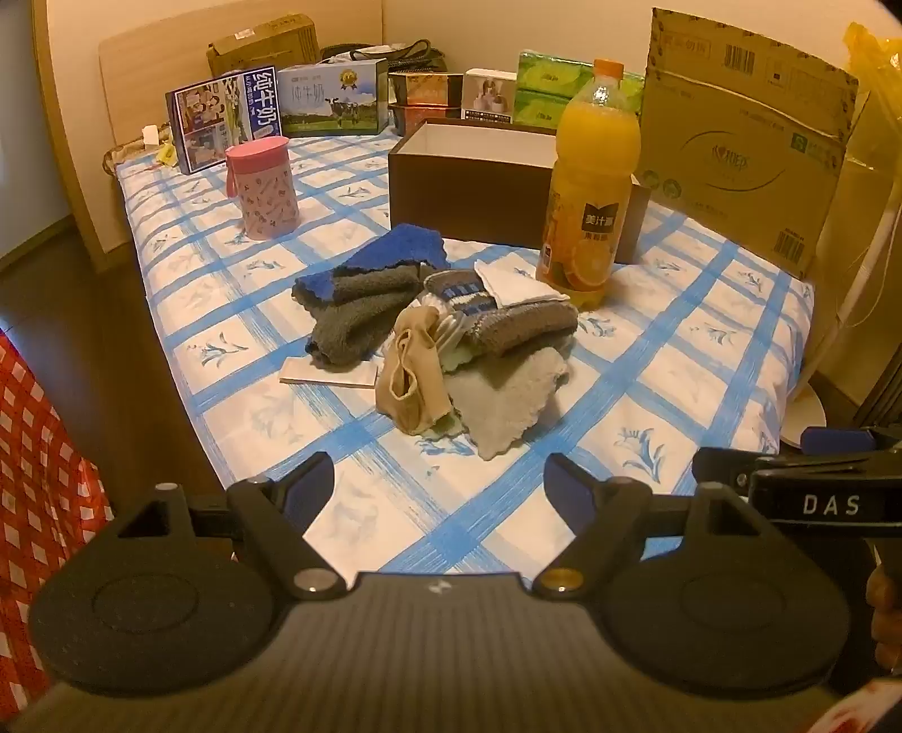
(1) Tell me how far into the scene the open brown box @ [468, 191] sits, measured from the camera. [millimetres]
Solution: 505 mm.
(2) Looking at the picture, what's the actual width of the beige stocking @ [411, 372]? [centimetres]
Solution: 4.9 cm.
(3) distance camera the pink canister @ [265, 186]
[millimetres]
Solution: 511 mm.
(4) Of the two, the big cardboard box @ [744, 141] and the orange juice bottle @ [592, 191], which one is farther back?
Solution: The big cardboard box.
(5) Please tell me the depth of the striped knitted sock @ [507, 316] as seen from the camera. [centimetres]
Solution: 33.8 cm.
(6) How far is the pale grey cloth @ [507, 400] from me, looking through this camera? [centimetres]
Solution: 33.3 cm.
